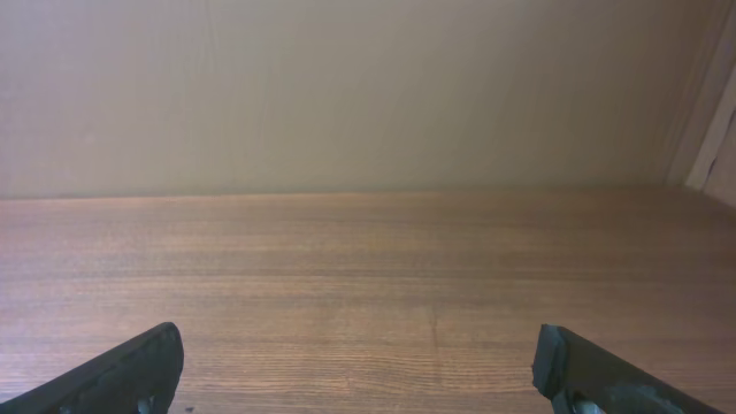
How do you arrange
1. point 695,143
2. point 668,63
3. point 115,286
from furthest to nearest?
point 695,143 → point 668,63 → point 115,286

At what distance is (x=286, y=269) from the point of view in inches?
17.23

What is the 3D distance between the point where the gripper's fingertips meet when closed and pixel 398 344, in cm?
25.3

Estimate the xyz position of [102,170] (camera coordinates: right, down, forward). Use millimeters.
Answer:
(-450, -60, 635)

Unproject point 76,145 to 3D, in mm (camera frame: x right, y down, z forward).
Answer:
(-481, -101, 617)

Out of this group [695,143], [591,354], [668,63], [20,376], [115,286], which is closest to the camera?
[591,354]

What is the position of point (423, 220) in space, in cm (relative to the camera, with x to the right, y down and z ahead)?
(8.5, 2.1, 53.9)

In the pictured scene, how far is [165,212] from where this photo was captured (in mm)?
583

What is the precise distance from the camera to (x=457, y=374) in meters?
0.30

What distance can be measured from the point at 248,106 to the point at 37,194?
42.3 centimetres

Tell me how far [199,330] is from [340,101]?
386mm

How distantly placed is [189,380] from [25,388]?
130mm

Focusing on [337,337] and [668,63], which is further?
[668,63]

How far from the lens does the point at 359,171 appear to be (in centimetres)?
63.6

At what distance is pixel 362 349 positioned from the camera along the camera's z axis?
327mm

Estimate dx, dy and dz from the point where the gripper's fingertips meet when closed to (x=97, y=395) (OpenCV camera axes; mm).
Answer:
(-46, -2, -30)

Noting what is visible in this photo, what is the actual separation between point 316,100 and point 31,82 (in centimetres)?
44.2

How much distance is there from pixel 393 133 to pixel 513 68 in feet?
0.67

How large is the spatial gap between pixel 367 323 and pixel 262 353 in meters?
0.10

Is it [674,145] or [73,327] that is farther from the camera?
[674,145]

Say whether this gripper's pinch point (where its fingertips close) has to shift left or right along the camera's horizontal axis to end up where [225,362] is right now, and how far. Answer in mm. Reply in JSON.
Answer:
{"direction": "left", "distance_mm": 118}

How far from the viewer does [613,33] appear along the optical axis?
53.7 centimetres

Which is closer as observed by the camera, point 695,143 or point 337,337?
point 337,337

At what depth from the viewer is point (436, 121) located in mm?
598

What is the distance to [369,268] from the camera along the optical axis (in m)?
0.44

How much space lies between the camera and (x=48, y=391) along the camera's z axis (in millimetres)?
59

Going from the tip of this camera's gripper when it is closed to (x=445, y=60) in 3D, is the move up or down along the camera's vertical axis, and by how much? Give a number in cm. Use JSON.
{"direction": "up", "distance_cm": 25.3}
